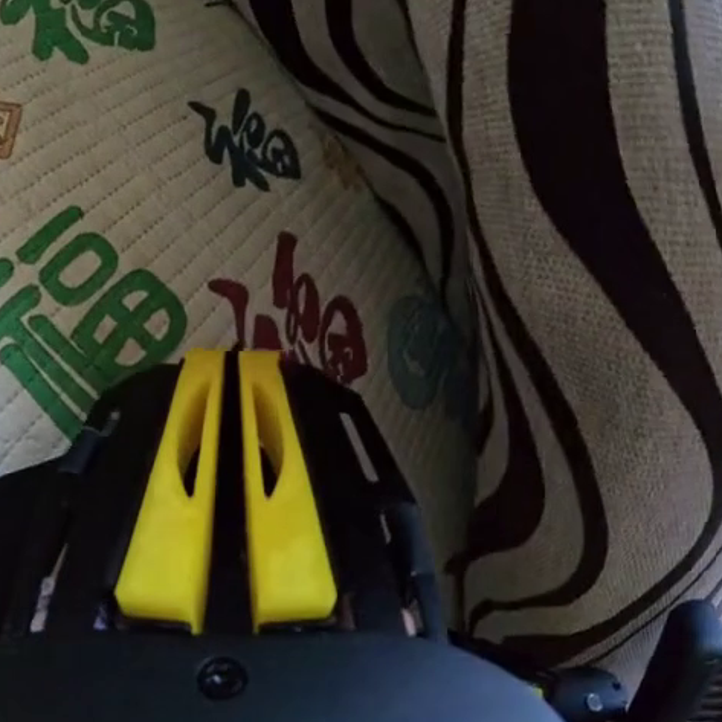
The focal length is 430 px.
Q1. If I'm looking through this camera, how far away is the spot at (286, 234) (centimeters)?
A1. From the lens, the spot at (286, 234) is about 24.7 cm away.

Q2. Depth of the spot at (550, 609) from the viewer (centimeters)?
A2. The depth of the spot at (550, 609) is 21.6 cm.

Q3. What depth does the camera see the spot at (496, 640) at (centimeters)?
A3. Seen from the camera, the spot at (496, 640) lies at a depth of 27.7 cm.

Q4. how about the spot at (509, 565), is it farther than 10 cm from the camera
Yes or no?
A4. Yes

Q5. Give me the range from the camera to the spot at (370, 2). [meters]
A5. Relative to the camera, the spot at (370, 2) sits at a depth of 0.209 m.

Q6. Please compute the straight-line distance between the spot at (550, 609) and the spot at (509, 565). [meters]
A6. Measured point to point, the spot at (550, 609) and the spot at (509, 565) are 0.042 m apart.

